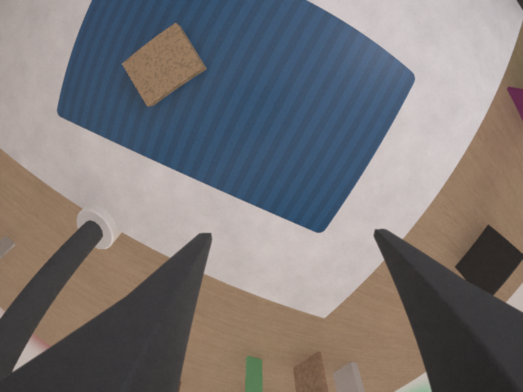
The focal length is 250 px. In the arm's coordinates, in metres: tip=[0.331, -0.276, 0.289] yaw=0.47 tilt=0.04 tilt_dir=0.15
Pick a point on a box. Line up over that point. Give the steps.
Box: pixel (163, 65)
Spot straight below the gripper: (268, 130)
Offset right in the image ≈ -0.137 m
Offset up in the image ≈ 0.104 m
Image right, in the arm's axes = (cos(yaw), sin(yaw)) = (cos(0.47), sin(0.47)) = (0.892, 0.453)
Image up, in the arm's axes = (-sin(yaw), cos(yaw)) = (-0.453, 0.892)
Move = offset right × image right + offset up × image up = -0.137 × (0.892, 0.453) + 0.104 × (-0.453, 0.892) = (-0.169, 0.031) m
Target = tip + move = (0.331, -0.276) + (-0.169, 0.031) = (0.162, -0.245) m
Length of the move = √((-0.169)² + 0.031²) = 0.172 m
Lined up before the move (within 0.02 m)? 0.172 ≥ 0.02, so no
